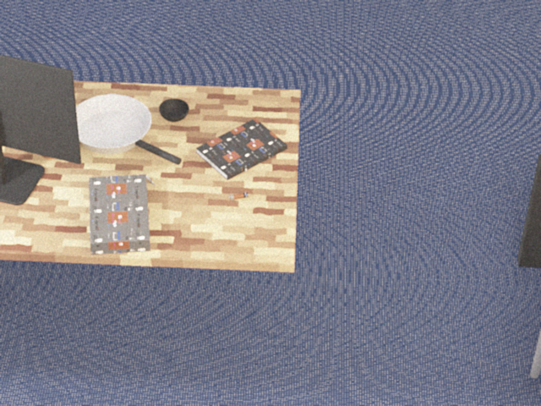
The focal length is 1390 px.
Is the bowl @ <173, 109> farther from the camera than the surface at <14, 64>? (yes/no)
Yes.

Is the box @ <118, 214> farther from the camera than the surface at <464, 376>? (yes/no)
No.

Is the surface at <101, 219> farther from the camera than the surface at <164, 371>? (yes/no)
No.

Measure how far the book @ <241, 149> and the pan @ <116, 126> are from each other. Give it in m.
~0.38 meters.

How far away does the book @ <241, 149> sit from the point where this was shot? Give it in m.
~3.99 meters.

Depth estimate for the pan @ <116, 126>, please. Give it in m.
~4.07 meters.

The surface at <125, 180> — depth? Give it in m.
~3.85 meters.

I want the one farther from the camera, the surface at <240, 154> or the surface at <250, 79>.
The surface at <250, 79>.

